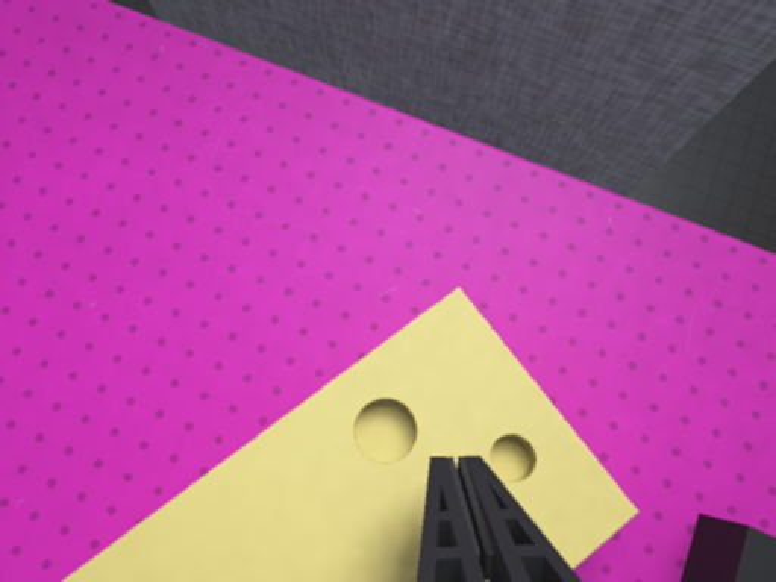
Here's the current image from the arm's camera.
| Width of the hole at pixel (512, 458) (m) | 0.014 |
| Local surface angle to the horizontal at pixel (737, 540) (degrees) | 89 |
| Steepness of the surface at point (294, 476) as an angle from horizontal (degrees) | 0 |
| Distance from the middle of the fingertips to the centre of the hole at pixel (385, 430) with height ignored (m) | 0.020 |
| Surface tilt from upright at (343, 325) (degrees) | 90 |
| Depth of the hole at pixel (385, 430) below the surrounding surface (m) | 0.008 |
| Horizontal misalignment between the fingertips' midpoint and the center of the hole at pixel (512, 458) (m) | 0.021 |
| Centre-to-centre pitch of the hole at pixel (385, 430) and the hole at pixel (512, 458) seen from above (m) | 0.040 |
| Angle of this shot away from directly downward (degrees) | 14 |
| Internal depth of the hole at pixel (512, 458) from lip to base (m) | 0.008 |
